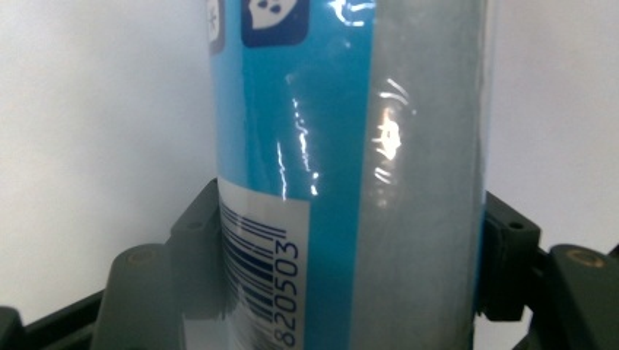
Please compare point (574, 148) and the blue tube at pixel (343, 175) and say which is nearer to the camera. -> The blue tube at pixel (343, 175).
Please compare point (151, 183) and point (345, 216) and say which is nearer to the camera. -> Point (345, 216).
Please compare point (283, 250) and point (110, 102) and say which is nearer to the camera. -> Point (283, 250).
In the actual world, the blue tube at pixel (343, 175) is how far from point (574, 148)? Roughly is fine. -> 10 cm.
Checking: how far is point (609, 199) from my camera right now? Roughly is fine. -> 12 cm.
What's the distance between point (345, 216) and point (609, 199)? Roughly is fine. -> 12 cm.
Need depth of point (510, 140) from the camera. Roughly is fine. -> 11 cm.
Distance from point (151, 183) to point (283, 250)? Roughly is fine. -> 6 cm.
